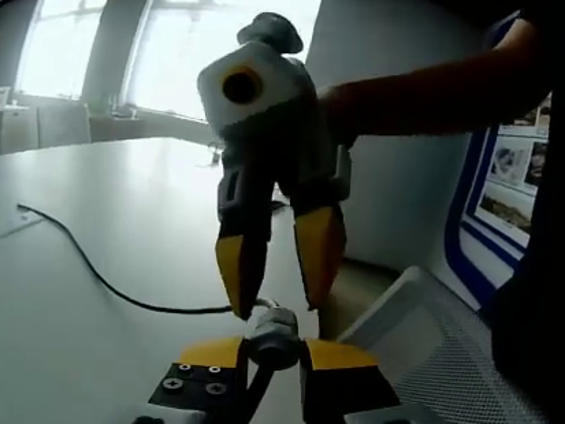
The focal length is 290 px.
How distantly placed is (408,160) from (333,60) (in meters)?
1.037

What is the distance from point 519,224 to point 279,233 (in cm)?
147.0

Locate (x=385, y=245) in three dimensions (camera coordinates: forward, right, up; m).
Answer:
(2.476, 0.920, -0.300)

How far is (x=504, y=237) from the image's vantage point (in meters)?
1.375

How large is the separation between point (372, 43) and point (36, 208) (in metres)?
2.465

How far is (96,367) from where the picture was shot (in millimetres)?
228

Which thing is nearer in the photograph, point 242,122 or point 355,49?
point 242,122

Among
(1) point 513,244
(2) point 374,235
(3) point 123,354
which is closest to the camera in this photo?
(3) point 123,354

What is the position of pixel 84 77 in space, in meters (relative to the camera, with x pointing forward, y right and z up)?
(2.620, -2.386, 1.634)

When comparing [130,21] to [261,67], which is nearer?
[261,67]

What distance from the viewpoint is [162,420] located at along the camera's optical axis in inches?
2.12

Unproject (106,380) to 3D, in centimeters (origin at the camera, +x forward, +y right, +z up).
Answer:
(21.8, -17.8, -17.4)

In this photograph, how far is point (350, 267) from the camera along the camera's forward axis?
2.652 m

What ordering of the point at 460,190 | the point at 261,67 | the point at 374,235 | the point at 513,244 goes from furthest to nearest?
1. the point at 374,235
2. the point at 460,190
3. the point at 513,244
4. the point at 261,67

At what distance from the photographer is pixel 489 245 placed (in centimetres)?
150.1

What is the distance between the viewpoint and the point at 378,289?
2339 millimetres

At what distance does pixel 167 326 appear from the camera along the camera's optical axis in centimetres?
33.2

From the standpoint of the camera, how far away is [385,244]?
2473 mm

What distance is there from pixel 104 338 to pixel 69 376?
7.5cm

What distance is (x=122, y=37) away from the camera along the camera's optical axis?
2431 mm

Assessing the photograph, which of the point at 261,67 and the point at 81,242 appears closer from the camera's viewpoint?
the point at 261,67

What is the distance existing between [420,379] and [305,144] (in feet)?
0.864

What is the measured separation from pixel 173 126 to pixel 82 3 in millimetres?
2546
